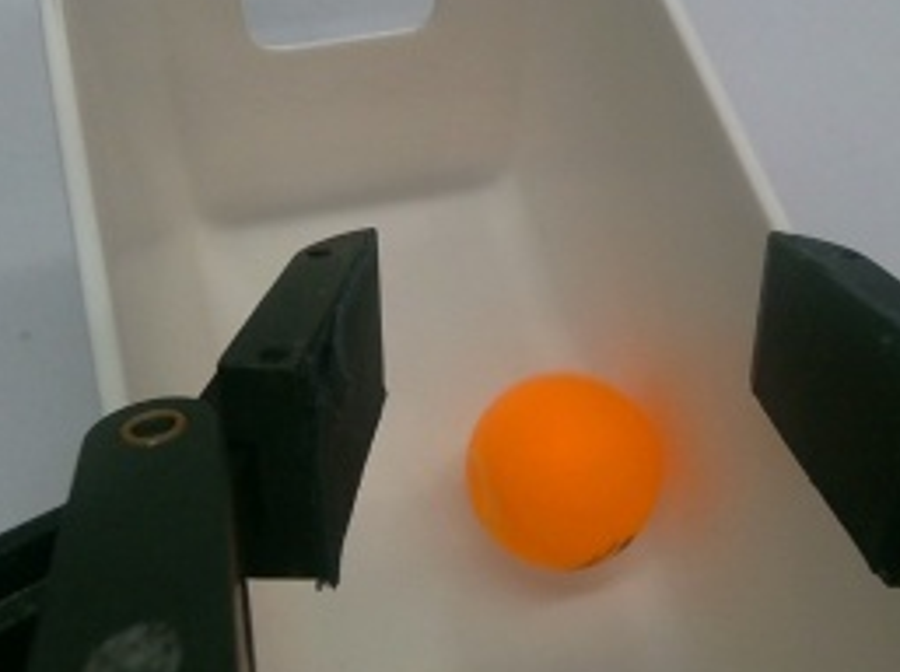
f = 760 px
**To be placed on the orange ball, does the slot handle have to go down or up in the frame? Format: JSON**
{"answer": "down"}

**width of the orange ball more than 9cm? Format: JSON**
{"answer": false}

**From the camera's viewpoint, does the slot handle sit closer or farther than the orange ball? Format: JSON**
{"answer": "farther"}

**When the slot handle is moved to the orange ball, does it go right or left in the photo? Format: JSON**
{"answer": "right"}

